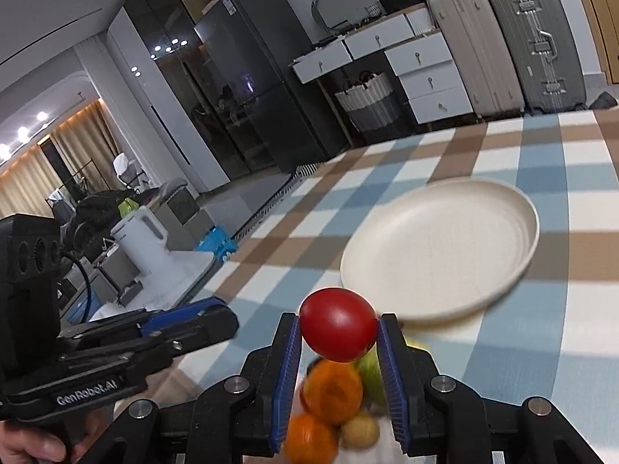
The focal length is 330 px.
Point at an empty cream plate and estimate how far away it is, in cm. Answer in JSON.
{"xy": [443, 248], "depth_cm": 31.2}
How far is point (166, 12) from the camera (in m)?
1.944
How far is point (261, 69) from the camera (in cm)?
194.2
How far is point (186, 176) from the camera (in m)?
3.403
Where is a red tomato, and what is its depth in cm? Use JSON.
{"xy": [337, 331], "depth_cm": 11.5}
